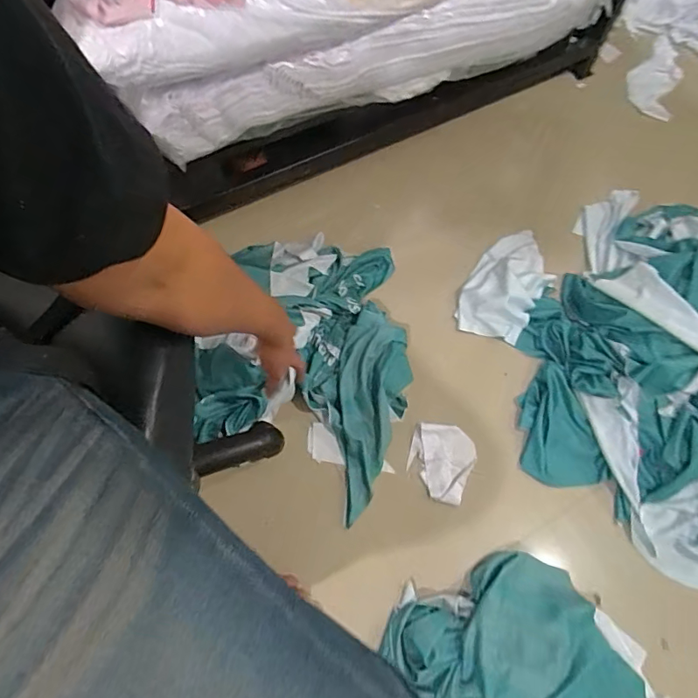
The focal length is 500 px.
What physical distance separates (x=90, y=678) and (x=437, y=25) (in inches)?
40.16

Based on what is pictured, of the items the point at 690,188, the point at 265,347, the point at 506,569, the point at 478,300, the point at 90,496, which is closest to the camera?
the point at 90,496

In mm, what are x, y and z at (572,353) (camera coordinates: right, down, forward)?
(408, 9, 914)

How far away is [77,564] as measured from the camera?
28.3cm

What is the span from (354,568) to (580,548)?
0.375m

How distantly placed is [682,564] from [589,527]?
149 mm

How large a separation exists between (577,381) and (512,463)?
7.48 inches

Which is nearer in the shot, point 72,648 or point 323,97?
point 72,648

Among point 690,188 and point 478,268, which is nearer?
point 478,268

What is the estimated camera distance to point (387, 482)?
857mm

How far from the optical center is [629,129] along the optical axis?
1.226 metres

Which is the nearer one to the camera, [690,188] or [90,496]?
[90,496]

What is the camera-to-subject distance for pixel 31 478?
0.993 ft

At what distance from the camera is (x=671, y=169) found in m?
1.247

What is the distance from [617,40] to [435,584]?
137.4 cm

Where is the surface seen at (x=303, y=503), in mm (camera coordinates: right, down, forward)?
(-77, 258, 835)

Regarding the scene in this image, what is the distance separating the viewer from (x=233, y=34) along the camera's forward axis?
2.427 feet

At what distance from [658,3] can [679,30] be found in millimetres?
101

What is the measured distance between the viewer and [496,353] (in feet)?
3.130

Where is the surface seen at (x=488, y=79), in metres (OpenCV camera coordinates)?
(0.295, -0.570, 1.056)

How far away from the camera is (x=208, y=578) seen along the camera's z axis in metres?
0.309

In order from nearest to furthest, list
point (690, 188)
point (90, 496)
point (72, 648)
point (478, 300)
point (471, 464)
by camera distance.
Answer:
point (72, 648) → point (90, 496) → point (471, 464) → point (478, 300) → point (690, 188)

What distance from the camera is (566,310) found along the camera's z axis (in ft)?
3.196
